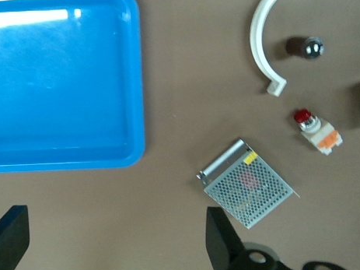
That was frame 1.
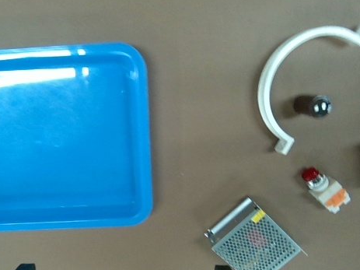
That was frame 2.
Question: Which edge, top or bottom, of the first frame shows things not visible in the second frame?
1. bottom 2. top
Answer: 1. bottom

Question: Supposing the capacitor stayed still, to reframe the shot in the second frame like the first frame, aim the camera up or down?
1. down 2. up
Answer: 1. down

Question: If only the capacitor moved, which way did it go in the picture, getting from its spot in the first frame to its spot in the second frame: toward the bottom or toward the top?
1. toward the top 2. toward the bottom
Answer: 2. toward the bottom

